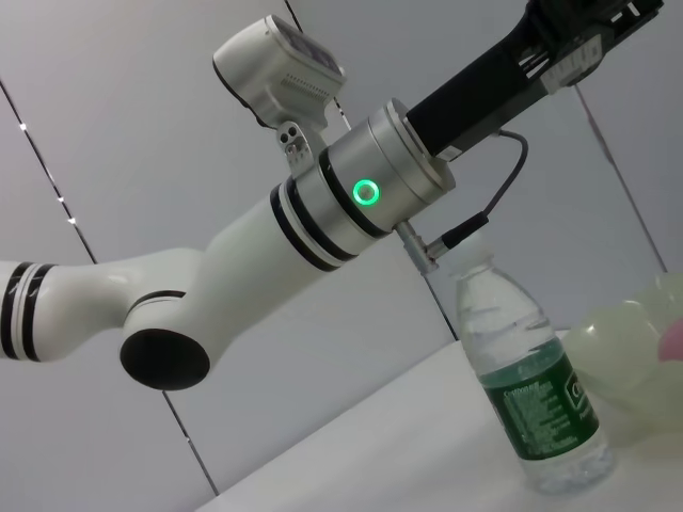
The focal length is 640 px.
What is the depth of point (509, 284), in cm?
42.4
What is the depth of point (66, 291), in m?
0.420
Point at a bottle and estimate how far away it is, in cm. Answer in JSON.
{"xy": [520, 363], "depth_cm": 41.0}
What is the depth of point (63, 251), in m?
0.788
